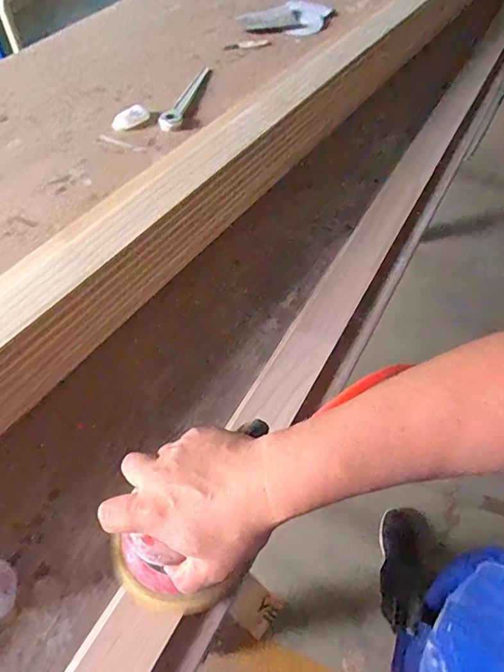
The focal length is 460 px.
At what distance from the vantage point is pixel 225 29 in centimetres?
110.8

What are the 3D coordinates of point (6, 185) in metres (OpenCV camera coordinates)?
(-0.401, -0.245, 0.747)

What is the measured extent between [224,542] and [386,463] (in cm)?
12.1

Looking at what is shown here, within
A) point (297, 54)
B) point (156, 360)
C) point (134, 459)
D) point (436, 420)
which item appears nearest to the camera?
point (436, 420)

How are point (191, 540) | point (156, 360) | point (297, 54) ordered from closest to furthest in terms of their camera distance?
1. point (191, 540)
2. point (156, 360)
3. point (297, 54)

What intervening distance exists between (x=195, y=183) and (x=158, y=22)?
71.1 centimetres

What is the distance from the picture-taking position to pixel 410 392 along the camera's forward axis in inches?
11.93

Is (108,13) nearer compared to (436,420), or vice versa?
(436,420)

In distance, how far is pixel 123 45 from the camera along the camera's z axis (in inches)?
39.27

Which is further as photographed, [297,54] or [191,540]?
[297,54]

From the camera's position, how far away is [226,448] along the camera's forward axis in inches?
13.24

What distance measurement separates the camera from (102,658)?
36.8cm

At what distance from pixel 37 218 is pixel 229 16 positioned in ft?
2.452

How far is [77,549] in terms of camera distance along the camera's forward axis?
421mm

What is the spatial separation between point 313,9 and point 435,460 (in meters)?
1.287

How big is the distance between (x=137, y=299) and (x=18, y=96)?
647 mm

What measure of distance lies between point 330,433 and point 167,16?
1.115 m

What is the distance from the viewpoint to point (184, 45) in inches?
40.49

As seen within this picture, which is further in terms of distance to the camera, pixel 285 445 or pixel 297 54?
pixel 297 54

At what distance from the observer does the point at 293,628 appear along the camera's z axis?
3.813 feet

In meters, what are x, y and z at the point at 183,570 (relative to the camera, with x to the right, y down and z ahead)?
(-0.050, 0.172, 0.336)

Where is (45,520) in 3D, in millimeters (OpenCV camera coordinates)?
(-196, 175, 433)

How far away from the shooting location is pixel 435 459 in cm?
28.8
